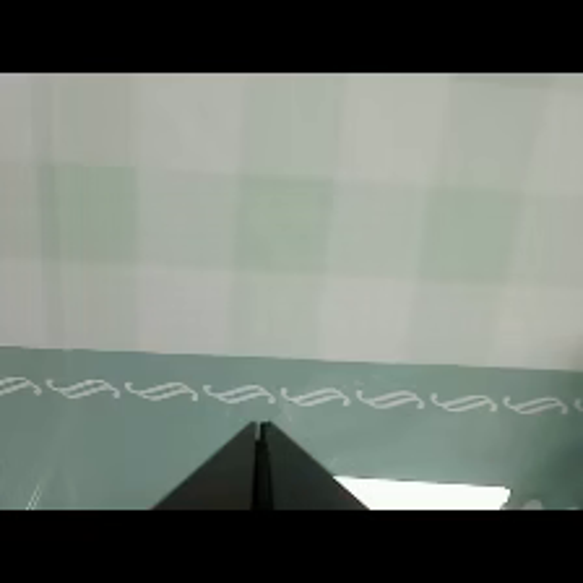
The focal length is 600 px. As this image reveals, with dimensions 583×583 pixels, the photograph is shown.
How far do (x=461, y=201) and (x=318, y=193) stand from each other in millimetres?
63

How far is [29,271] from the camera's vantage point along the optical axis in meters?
0.259

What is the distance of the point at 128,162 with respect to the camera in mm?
244

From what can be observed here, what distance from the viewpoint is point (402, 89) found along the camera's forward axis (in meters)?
0.240

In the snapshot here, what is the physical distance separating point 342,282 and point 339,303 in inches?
0.40

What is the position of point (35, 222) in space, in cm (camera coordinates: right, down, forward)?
(-9.1, -4.3, 25.0)

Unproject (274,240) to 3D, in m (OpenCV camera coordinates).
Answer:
(0.009, -0.036, 0.260)

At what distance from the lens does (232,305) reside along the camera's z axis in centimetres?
27.1

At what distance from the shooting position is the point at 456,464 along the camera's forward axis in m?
0.311

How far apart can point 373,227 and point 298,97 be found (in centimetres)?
6.4

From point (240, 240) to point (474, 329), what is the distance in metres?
0.119

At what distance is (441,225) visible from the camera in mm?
262

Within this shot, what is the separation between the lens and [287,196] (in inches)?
9.98

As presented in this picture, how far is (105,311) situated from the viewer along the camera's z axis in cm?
26.8

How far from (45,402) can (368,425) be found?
0.517 feet

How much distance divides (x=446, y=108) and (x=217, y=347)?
0.466 feet

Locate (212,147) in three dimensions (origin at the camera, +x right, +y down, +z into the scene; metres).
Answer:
(-0.017, -0.072, 0.244)

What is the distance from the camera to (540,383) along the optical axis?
29.6 cm
